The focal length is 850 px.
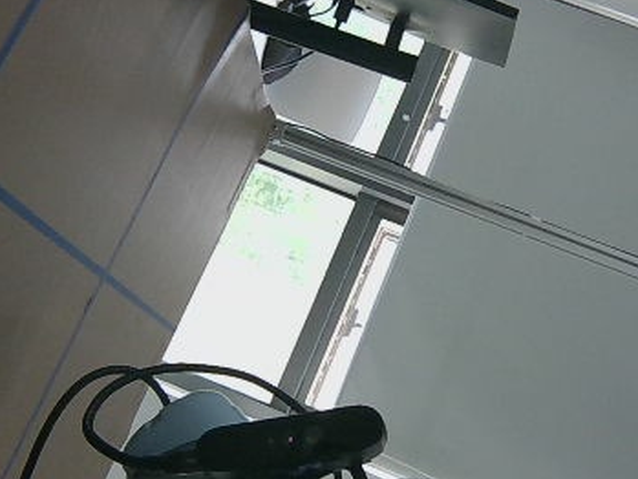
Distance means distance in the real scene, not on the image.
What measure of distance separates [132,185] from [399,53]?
1.366 ft

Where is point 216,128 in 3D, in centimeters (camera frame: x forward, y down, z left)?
(121.6, -15.7, 14.4)

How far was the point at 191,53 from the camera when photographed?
3.368 feet

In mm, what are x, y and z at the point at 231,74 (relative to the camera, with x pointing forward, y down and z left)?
(1185, -228, 120)

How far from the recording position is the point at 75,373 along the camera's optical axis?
107.1 cm

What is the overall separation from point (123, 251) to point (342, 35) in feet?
1.40

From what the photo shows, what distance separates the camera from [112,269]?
105.1cm

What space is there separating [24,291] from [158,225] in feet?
0.99

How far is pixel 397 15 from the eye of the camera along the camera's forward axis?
112.1 cm

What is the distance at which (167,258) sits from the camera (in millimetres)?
1235

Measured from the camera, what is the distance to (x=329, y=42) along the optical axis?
119.6 centimetres

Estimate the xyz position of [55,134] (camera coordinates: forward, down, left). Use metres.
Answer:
(0.795, -0.096, 0.239)

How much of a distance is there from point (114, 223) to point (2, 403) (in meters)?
0.23

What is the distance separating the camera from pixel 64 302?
96.0 cm

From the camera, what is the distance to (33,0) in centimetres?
68.3

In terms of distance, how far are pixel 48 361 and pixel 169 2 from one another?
16.50 inches

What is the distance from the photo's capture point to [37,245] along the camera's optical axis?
84.8 centimetres
